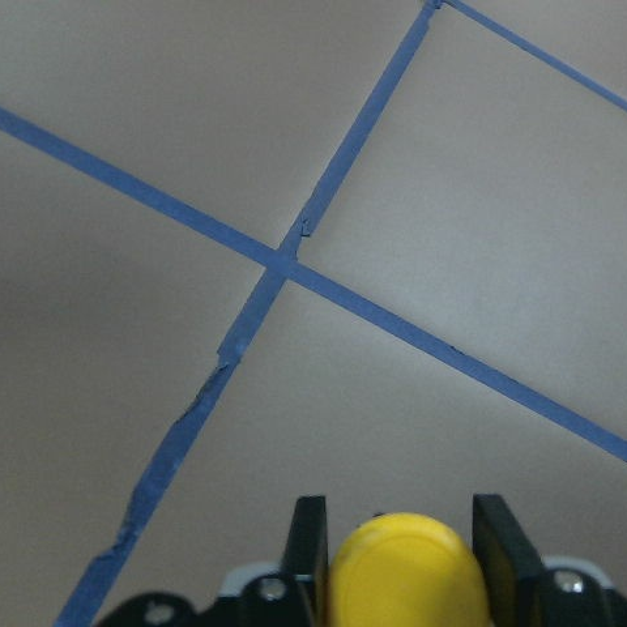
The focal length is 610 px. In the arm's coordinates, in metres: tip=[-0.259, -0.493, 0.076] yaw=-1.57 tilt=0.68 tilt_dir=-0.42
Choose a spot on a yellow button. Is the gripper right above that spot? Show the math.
Yellow button: at (405, 571)
Where the gripper would land: (324, 567)
Gap right in the picture ≈ -0.011 m (as if seen from straight overhead; perspective puts the point's pixel right of the landing spot)
Gap up in the picture ≈ -0.013 m
Picture right, in the arm's axes = (cos(yaw), sin(yaw)) = (cos(-1.57), sin(-1.57)) = (0.001, -1.000)
Picture up, in the arm's axes = (-sin(yaw), cos(yaw)) = (1.000, 0.001)
Move = gap right × picture right + gap up × picture up = -0.011 × (0.001, -1.000) + (-0.013) × (1.000, 0.001) = (-0.013, 0.011) m
Target = tip + move = (-0.259, -0.493) + (-0.013, 0.011) = (-0.272, -0.482) m
Length of the move = √((-0.013)² + 0.011²) = 0.017 m
Lined up (within 0.02 m)? 0.017 < 0.02, so yes
